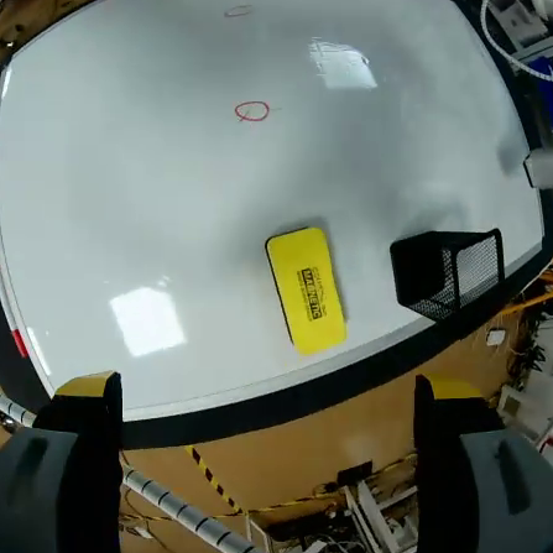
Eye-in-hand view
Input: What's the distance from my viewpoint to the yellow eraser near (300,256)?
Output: 21.4 cm.
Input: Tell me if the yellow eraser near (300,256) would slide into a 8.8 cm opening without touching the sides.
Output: Yes.
